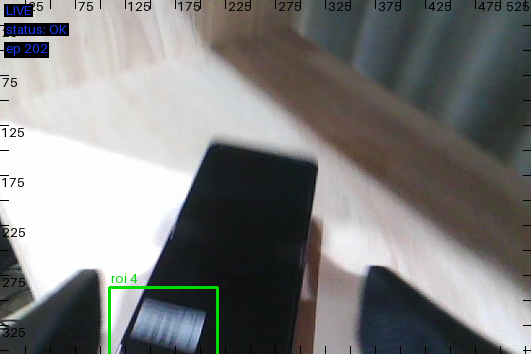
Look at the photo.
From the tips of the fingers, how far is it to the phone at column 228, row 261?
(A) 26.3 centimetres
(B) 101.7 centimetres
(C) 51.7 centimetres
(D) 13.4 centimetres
D

